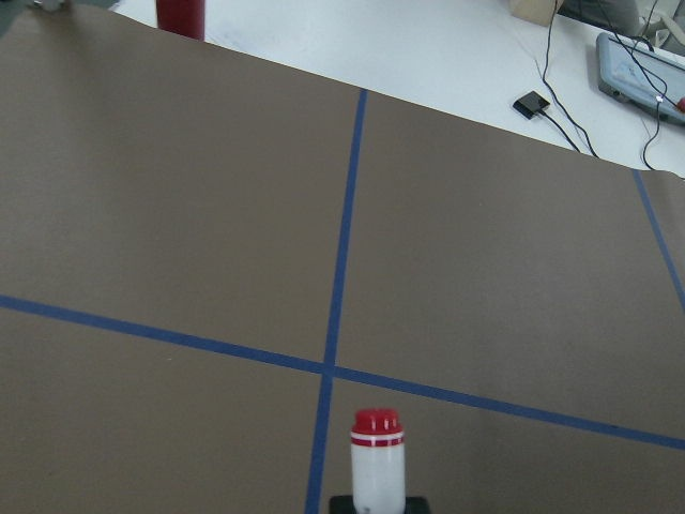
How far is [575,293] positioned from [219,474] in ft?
1.313

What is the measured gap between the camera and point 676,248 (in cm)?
62.2

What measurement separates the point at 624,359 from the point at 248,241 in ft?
1.285

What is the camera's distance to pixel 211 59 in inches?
24.03

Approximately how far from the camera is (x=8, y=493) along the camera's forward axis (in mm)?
313

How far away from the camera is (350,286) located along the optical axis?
468mm

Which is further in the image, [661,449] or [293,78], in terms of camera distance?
[293,78]

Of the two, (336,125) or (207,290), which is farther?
(336,125)

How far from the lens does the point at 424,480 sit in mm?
382

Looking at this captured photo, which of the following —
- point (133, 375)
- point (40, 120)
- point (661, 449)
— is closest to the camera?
point (133, 375)

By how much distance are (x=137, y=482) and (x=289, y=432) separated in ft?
0.357

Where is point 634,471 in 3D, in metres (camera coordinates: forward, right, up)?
(0.430, 0.253, -0.185)

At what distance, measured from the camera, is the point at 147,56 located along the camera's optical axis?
585 millimetres

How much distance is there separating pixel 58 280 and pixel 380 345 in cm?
27.3

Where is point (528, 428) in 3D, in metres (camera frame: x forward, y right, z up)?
(0.429, 0.160, -0.147)

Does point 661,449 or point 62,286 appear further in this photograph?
point 661,449

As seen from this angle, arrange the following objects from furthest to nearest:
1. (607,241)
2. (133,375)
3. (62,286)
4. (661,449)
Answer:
(607,241) → (661,449) → (62,286) → (133,375)

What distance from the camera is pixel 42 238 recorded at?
42.0cm

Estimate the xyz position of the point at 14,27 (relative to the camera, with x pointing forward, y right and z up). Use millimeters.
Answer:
(559, -372, 263)

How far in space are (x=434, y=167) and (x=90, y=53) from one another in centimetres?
41.8

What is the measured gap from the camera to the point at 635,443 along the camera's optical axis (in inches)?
17.55

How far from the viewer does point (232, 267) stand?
0.449m

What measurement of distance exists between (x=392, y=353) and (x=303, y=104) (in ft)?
1.091
